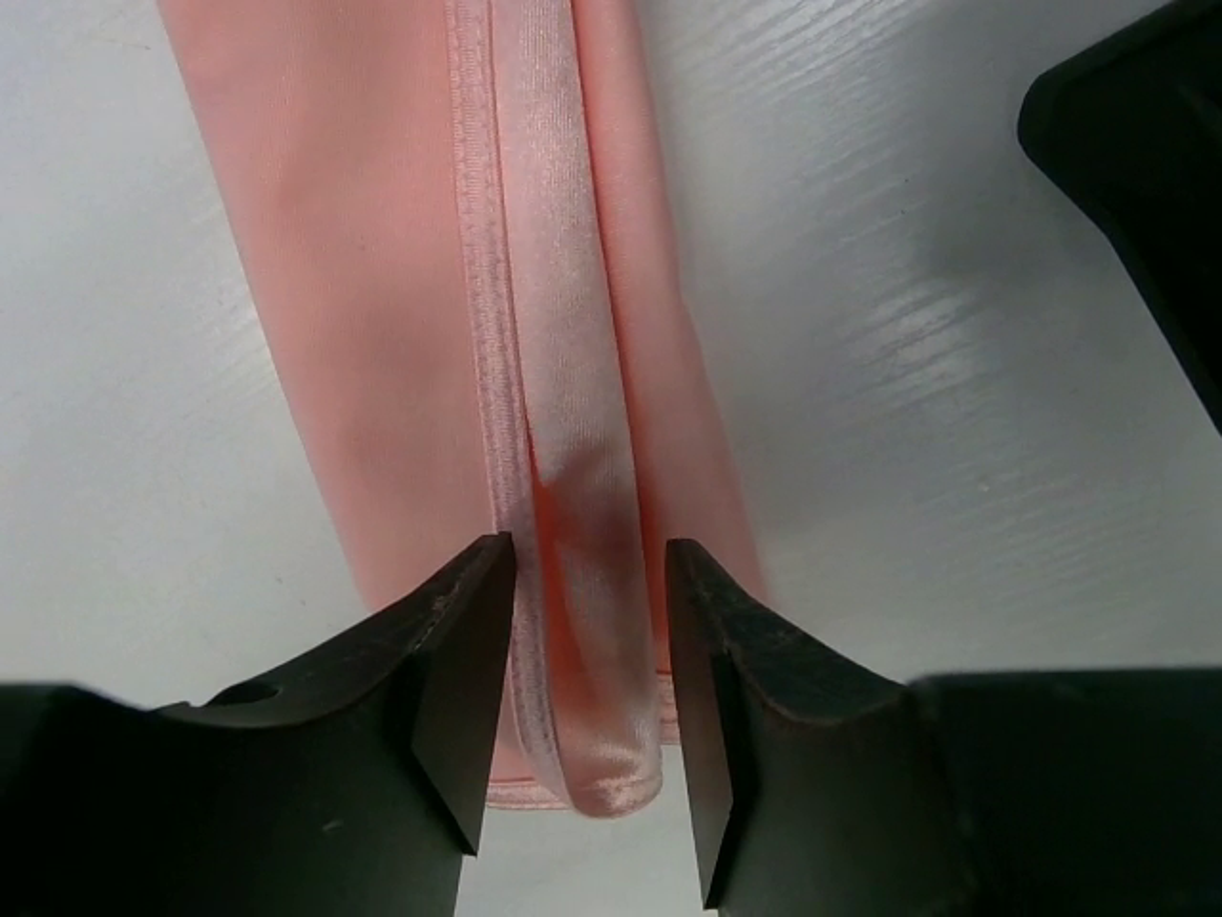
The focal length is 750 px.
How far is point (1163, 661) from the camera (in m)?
0.18
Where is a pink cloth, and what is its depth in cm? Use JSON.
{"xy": [440, 167], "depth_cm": 14.7}
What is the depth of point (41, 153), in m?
0.16
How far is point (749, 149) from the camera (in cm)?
14.8
